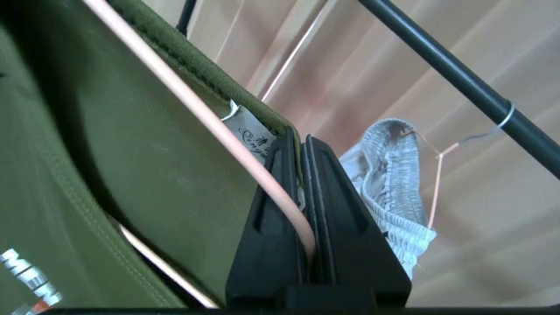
(1) Give me the depth of the point at 432,117.
[a] 95.4 centimeters
[b] 33.5 centimeters
[c] 56.6 centimeters
Solution: [c]
(2) Could you estimate how far the point at 512,60 is from the camera?
[a] 46.1 centimeters
[b] 88.8 centimeters
[c] 24.0 centimeters
Solution: [a]
(3) Calculate the distance from the point at 432,117 to the point at 527,66.
[a] 8.9 centimeters
[b] 5.0 centimeters
[c] 16.0 centimeters
Solution: [c]
(4) In this image, which is closer: the point at 465,249 or the point at 257,43?
[a] the point at 257,43
[b] the point at 465,249
Solution: [b]
(5) The point at 304,94 — depth?
[a] 123.8 centimeters
[b] 73.2 centimeters
Solution: [b]
(6) how far away is the point at 527,66 from the camera in this shot
[a] 21.7 centimeters
[b] 45.3 centimeters
[c] 94.4 centimeters
Solution: [b]
(7) How far from the camera would you say the point at 502,89 is?
[a] 102.8 centimeters
[b] 219.1 centimeters
[c] 22.6 centimeters
[d] 48.2 centimeters
Solution: [d]
